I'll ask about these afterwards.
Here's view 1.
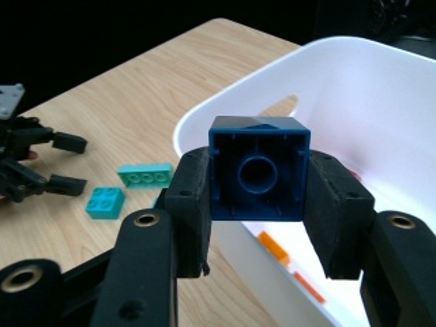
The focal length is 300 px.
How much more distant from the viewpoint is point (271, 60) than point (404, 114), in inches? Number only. 10.8
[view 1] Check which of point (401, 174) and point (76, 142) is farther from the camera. point (76, 142)
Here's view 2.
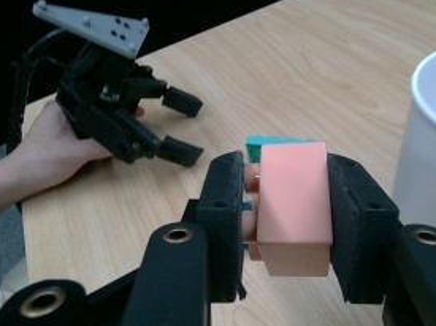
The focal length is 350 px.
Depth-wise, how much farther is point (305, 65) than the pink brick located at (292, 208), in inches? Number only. 12.9
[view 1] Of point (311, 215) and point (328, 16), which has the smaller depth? point (311, 215)
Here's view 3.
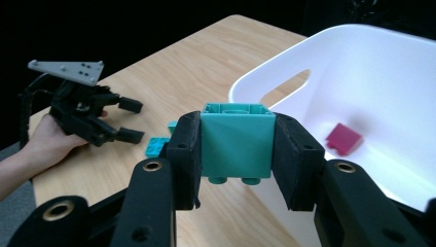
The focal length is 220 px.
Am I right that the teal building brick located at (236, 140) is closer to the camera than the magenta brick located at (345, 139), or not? Yes.
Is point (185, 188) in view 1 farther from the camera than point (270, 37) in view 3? No.
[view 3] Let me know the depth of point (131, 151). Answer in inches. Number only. 14.3
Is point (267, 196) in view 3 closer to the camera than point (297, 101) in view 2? Yes.
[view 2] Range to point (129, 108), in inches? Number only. 14.4
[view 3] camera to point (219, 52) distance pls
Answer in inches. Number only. 20.9
